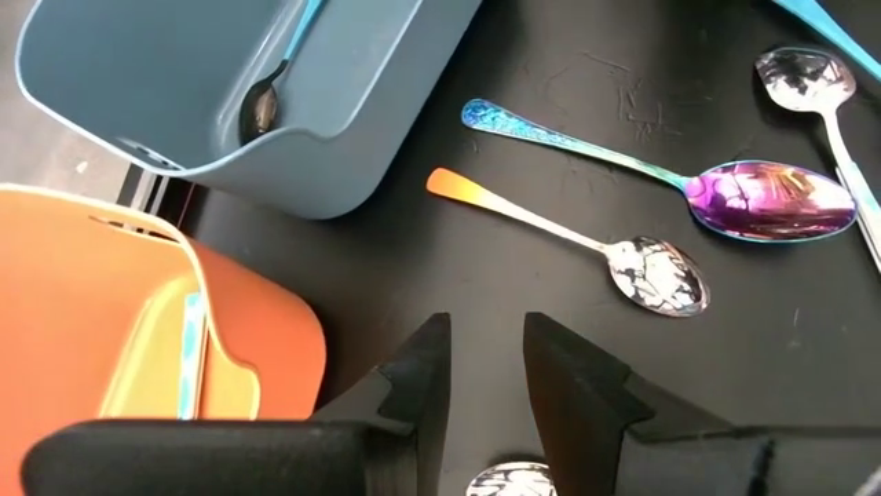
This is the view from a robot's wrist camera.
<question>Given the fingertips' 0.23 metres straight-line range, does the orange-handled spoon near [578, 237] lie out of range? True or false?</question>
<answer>false</answer>
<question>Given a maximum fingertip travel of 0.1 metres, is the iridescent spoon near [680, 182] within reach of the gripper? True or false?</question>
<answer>false</answer>
